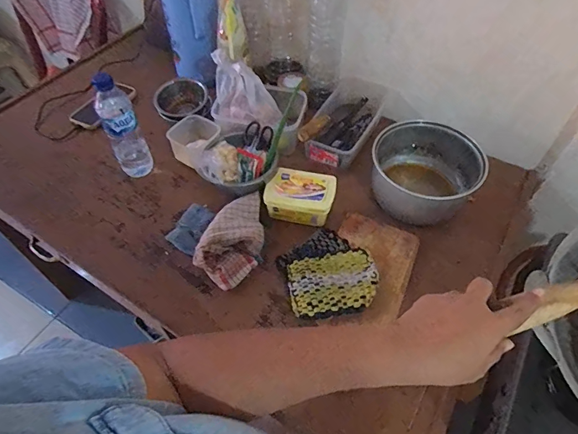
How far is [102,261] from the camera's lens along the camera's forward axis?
92.3cm

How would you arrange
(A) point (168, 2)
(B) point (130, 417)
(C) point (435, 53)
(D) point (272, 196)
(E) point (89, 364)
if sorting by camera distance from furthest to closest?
(A) point (168, 2) → (C) point (435, 53) → (D) point (272, 196) → (E) point (89, 364) → (B) point (130, 417)

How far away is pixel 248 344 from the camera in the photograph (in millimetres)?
338

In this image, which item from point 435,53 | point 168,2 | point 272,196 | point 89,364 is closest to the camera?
point 89,364

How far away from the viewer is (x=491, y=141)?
2.859ft

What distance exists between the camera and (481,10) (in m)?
0.736

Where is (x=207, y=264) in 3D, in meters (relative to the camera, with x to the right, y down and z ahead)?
(-0.137, 0.080, 0.669)

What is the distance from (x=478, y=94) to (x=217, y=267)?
0.642 meters

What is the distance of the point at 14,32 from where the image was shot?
161.9cm

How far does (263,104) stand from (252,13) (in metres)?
0.306

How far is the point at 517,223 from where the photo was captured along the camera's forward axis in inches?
31.93

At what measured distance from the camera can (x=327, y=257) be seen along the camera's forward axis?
27.79 inches

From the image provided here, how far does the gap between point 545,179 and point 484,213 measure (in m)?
0.200

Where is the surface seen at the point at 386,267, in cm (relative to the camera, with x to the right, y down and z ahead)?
(17.6, 9.0, 71.0)

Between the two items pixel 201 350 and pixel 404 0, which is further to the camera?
pixel 404 0

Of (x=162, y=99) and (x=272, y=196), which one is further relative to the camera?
(x=162, y=99)

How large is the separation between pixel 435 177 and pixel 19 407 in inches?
31.62

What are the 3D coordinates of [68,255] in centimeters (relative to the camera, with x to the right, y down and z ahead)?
(-48.7, 8.5, 87.5)

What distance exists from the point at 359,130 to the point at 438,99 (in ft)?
0.606

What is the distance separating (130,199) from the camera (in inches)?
32.24

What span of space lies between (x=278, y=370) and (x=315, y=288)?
34.8 centimetres

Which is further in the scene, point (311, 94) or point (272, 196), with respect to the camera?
point (311, 94)

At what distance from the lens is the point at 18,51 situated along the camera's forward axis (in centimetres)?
174.3
